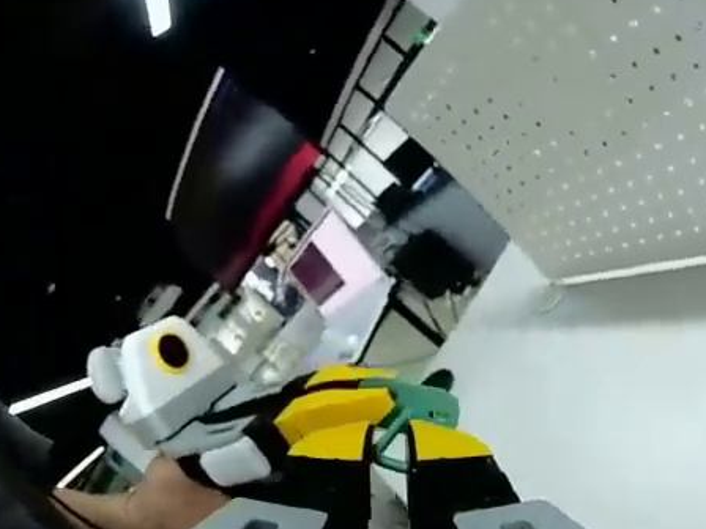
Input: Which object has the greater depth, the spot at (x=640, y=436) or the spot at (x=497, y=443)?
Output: the spot at (x=497, y=443)
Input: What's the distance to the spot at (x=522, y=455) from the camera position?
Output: 283 mm
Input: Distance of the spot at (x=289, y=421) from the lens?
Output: 125 mm
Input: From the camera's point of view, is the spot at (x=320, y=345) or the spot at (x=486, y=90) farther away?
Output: the spot at (x=320, y=345)
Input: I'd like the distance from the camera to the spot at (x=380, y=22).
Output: 3228 mm
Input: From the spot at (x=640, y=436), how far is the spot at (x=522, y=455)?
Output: 137 mm
